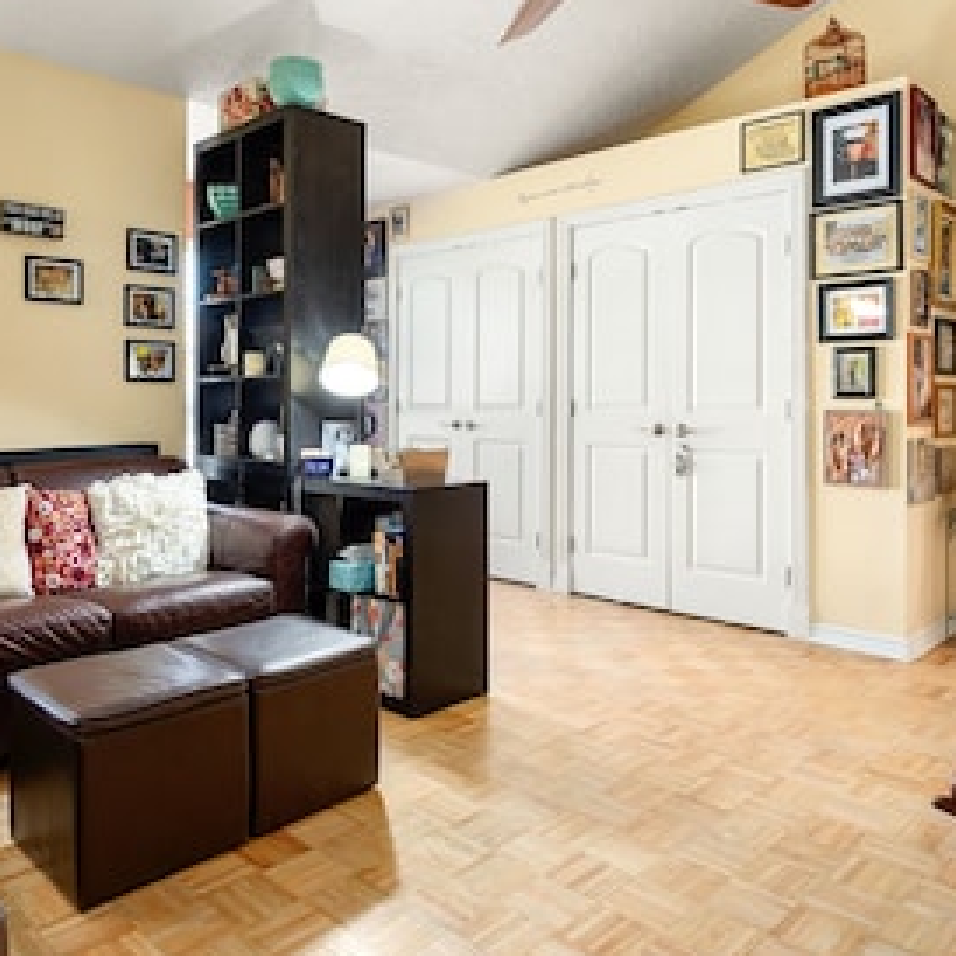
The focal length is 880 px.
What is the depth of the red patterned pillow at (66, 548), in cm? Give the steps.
Edges: (57, 488), (65, 593)
Physical size ≈ 36.9 cm
Apparent size = √((65 - 57)² + (593 - 488)²) = 105 px
Depth = focal length · physical size / apparent size = 880 · 36.9 / 105 = 309.3 cm
